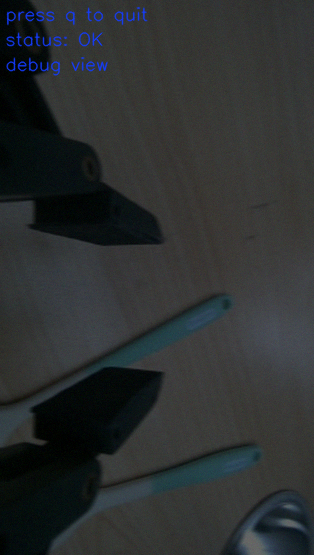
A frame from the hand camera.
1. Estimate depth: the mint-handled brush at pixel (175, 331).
about 17.2 cm
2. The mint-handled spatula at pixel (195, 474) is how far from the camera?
about 18.8 cm
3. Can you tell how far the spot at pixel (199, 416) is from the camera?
about 19.7 cm
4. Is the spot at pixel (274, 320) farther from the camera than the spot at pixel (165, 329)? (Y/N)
Y
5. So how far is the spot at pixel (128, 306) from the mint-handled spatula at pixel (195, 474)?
about 12.5 cm
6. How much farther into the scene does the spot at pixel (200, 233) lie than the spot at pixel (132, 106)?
about 3.0 cm
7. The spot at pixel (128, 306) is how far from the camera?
about 16.3 cm
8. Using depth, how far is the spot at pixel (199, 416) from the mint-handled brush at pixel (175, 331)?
about 7.1 cm
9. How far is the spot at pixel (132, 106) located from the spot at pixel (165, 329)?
about 12.9 cm
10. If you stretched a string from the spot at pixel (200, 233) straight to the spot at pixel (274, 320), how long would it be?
about 10.5 cm
